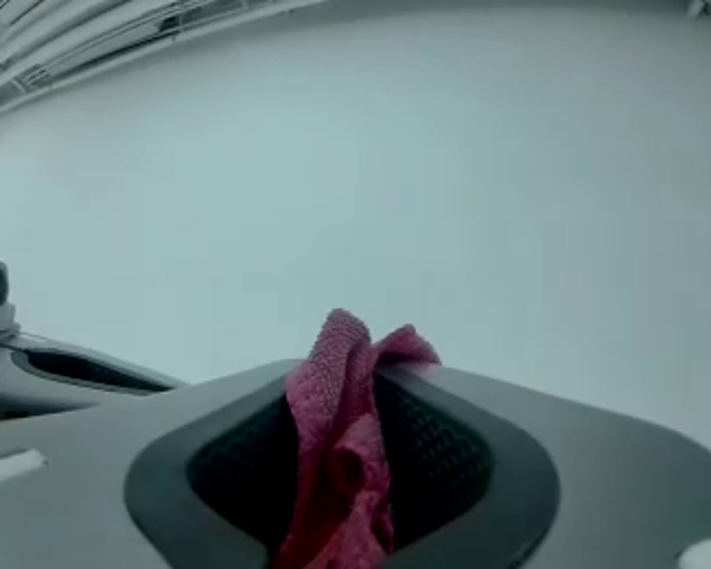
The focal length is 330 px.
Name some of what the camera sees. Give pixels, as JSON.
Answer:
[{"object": "cloth", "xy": [333, 500]}]

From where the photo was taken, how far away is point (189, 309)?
1103 millimetres

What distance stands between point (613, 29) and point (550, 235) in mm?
1043

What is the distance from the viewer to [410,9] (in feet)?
3.70

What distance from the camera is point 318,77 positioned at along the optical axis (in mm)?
1163

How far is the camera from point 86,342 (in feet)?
3.90

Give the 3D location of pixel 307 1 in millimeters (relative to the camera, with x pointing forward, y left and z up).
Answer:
(1100, 224, 1254)

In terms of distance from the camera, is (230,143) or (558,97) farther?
(230,143)

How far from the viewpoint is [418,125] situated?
102.8cm

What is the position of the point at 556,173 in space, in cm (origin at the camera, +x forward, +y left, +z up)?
(89.4, -64.0, 31.6)

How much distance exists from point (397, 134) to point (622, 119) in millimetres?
823

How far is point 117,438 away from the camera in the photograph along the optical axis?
0.06 metres

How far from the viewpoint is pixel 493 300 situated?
0.89 metres

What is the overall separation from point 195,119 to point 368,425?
159.2 centimetres

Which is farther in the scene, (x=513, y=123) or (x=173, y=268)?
(x=173, y=268)

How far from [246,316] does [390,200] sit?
1.951ft

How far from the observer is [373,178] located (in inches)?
40.67
